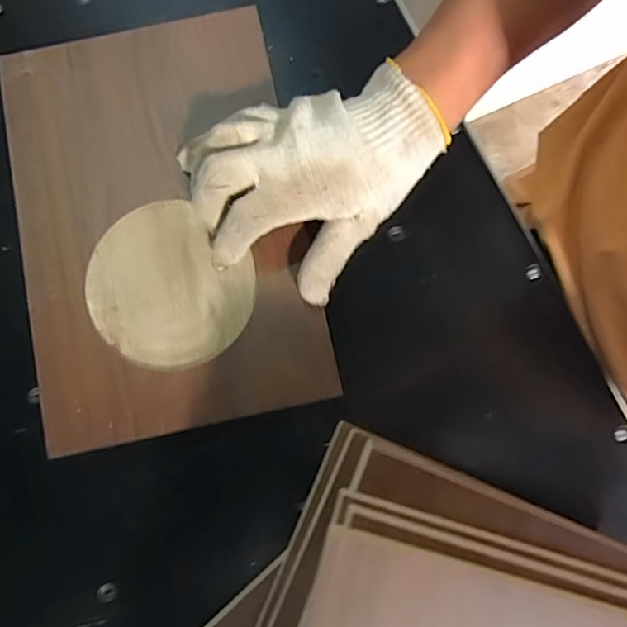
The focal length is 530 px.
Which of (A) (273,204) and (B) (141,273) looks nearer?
(A) (273,204)

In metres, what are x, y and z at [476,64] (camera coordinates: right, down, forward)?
(0.105, -0.160, 0.343)

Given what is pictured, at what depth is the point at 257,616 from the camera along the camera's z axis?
0.337m

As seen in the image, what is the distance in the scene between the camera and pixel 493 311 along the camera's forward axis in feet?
1.311

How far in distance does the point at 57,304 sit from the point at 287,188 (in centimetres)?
18.3

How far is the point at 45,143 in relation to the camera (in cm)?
38.3

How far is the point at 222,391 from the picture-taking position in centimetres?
35.9

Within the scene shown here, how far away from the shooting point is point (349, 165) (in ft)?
1.093

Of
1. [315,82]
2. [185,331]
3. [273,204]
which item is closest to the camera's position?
[273,204]

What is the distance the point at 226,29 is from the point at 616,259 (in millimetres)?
321

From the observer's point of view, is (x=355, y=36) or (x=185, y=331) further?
(x=355, y=36)

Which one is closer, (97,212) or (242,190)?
(242,190)

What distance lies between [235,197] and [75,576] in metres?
0.274

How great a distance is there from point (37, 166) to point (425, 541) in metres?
0.353

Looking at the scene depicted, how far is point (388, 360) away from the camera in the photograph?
0.399 meters

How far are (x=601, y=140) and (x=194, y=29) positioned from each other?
0.305 meters

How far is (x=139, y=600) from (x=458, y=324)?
293 mm

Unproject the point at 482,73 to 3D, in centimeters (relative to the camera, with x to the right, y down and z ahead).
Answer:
(11.0, -15.7, 34.7)

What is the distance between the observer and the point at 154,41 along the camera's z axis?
40.3 cm

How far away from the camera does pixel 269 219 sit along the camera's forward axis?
0.332 m

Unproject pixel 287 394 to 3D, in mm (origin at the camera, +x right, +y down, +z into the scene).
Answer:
(-17, 54, 361)

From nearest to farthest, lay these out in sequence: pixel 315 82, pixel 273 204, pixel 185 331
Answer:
pixel 273 204
pixel 185 331
pixel 315 82

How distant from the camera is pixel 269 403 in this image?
1.179 feet
